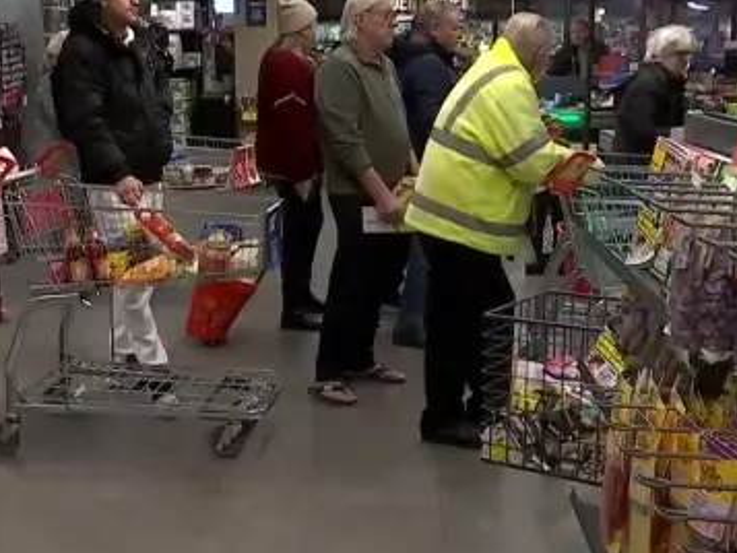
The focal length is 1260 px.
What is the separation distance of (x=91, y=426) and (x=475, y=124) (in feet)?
7.07

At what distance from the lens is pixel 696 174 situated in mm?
2657

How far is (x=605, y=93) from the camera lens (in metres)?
13.3

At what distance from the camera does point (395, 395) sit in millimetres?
5772

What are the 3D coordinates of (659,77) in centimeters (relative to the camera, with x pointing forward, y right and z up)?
(670, 148, 102)

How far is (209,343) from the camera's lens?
6.69 m

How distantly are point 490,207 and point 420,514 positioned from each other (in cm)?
111

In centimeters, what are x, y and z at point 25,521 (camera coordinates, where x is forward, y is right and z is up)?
(427, -120, -86)

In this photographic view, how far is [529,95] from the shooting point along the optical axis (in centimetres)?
434

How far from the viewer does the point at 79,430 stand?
5264 mm

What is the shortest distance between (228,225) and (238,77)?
377 inches

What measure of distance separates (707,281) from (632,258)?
74 cm

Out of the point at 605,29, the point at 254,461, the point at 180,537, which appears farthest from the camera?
the point at 605,29

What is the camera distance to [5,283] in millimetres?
8493

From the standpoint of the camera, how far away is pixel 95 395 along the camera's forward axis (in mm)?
5340

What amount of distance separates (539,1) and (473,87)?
58.5 ft

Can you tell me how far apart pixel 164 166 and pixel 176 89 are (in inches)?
483

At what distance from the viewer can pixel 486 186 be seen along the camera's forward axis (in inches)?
177

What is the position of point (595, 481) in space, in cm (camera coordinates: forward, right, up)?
(306, 54, -49)

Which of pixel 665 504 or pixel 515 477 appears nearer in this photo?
pixel 665 504

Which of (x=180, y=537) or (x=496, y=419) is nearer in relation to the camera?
(x=496, y=419)

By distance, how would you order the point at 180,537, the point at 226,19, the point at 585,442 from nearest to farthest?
the point at 585,442
the point at 180,537
the point at 226,19

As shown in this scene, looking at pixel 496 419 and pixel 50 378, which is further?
pixel 50 378
